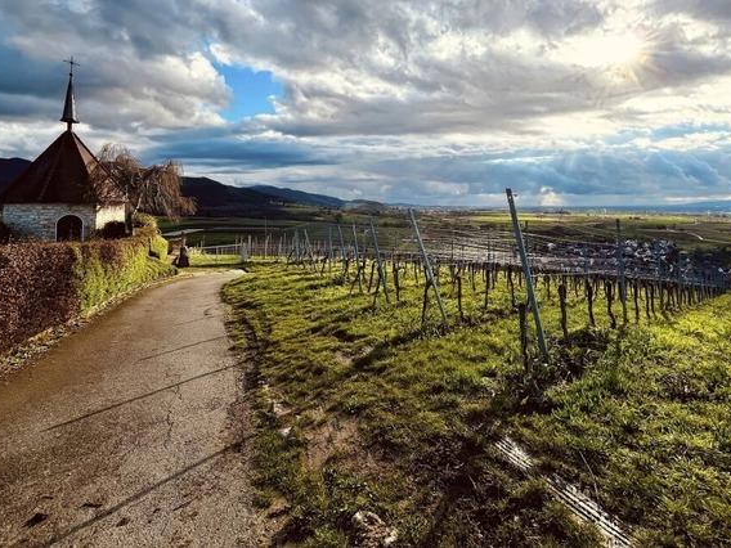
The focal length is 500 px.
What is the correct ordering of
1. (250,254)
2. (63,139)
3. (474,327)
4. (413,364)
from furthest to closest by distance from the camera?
(250,254), (63,139), (474,327), (413,364)

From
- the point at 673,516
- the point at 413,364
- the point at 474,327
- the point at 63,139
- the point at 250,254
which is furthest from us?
the point at 250,254

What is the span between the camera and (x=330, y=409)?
28.0ft

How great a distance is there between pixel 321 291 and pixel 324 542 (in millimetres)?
15983

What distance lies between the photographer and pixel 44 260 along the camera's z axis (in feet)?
47.2

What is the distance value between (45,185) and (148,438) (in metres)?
31.9

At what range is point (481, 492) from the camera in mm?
5704

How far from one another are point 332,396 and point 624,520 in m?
5.13

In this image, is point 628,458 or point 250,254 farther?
point 250,254

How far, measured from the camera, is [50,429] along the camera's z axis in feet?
27.5

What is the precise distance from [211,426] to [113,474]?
1764 millimetres

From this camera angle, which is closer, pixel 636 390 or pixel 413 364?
pixel 636 390

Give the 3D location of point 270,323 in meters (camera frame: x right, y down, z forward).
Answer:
(-3.05, 1.60, 16.00)

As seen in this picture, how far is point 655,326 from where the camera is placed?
1308 centimetres

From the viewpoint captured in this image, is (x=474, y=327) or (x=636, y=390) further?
(x=474, y=327)

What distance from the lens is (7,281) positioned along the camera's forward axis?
39.5ft

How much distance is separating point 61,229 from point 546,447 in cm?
3541

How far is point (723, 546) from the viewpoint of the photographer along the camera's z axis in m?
4.57

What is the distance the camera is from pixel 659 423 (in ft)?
21.8

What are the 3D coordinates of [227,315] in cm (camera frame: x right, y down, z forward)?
(-513, 156, 1834)

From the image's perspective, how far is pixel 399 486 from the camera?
238 inches

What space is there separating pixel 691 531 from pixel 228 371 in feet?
30.2

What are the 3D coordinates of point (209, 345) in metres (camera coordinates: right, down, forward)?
(-4.41, 2.02, 13.95)
